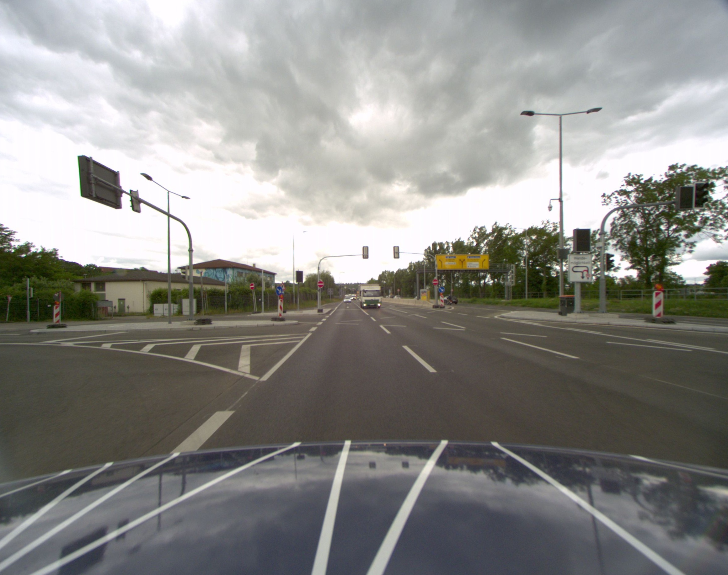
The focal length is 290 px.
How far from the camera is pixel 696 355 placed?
7213mm

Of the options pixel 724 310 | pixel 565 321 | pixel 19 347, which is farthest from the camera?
pixel 724 310

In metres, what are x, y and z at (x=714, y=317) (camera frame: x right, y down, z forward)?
(23.86, 2.10, 20.91)

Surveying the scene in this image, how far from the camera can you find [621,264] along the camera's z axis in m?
40.6

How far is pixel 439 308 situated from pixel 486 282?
51011mm

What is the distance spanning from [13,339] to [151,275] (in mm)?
37332

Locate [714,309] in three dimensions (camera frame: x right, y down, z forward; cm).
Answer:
(2494, 161, 2185)

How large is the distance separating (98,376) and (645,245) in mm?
46394

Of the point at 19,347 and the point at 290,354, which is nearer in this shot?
the point at 290,354

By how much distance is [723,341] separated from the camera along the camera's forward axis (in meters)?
9.08

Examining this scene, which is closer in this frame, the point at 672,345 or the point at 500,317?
the point at 672,345

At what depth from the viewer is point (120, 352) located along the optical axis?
9.00 m

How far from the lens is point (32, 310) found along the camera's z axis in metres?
26.4

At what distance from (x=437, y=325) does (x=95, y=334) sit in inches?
698

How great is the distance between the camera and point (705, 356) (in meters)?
6.98

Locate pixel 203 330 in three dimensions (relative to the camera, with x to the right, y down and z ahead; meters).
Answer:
(-8.65, 2.29, 14.77)

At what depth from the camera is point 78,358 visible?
8.16 m

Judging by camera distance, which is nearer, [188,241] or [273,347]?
[273,347]

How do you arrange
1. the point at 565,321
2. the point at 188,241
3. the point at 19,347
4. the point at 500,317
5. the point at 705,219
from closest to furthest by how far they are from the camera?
the point at 19,347 → the point at 565,321 → the point at 188,241 → the point at 500,317 → the point at 705,219

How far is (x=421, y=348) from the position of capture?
28.3 ft

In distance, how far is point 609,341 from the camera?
932 cm

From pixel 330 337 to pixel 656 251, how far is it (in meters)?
39.2

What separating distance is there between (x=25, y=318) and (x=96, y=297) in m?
6.13
